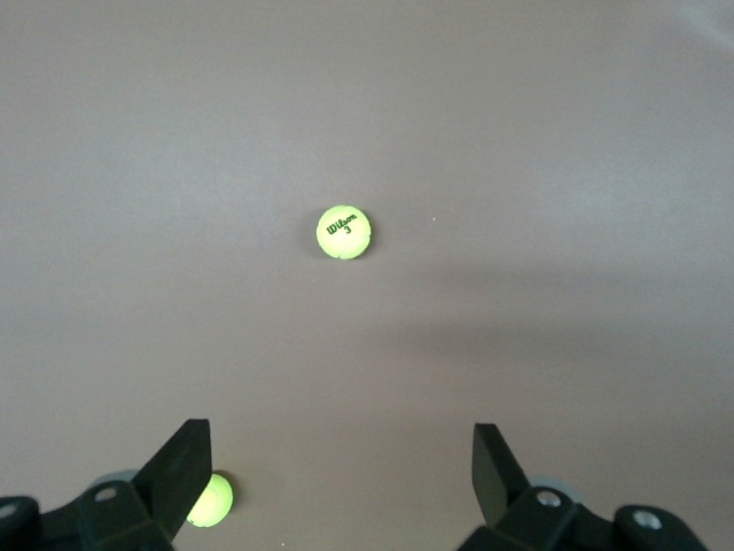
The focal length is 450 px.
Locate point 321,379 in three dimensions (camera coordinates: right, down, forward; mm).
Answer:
(-69, 140, 631)

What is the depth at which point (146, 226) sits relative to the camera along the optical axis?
1.971 ft

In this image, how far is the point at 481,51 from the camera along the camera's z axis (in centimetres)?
57.7

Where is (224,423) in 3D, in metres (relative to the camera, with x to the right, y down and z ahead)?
(-0.211, 0.205, 0.638)

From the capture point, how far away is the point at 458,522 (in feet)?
2.172

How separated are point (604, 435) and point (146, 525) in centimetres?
70.4

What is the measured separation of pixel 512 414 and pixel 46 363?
66.8 centimetres

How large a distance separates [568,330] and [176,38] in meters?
0.658

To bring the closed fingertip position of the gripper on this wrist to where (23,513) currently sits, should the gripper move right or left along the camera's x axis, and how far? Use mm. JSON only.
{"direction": "left", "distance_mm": 65}

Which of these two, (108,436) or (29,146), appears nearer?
(29,146)

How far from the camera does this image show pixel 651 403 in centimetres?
64.2

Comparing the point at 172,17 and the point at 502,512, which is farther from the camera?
the point at 172,17

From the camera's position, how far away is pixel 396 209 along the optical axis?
60.2 cm

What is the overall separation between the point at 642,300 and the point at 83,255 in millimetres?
781

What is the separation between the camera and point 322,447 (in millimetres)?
644

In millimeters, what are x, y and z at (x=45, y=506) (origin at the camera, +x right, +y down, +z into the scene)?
(-479, 333, 651)

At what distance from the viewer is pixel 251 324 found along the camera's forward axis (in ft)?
2.033

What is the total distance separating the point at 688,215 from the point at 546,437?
14.58 inches

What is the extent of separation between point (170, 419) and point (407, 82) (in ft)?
1.881

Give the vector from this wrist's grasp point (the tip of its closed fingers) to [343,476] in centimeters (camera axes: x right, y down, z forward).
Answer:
(-2.9, 22.6, 48.6)

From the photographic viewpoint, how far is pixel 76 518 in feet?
0.331

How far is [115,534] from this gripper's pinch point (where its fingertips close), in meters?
0.088

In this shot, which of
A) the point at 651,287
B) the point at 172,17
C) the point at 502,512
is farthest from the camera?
the point at 651,287

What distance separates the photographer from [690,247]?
2.016ft

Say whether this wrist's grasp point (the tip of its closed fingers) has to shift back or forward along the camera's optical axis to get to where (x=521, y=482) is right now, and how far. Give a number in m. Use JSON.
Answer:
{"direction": "back", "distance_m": 0.048}

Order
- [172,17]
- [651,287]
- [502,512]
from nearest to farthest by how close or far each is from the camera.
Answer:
1. [502,512]
2. [172,17]
3. [651,287]
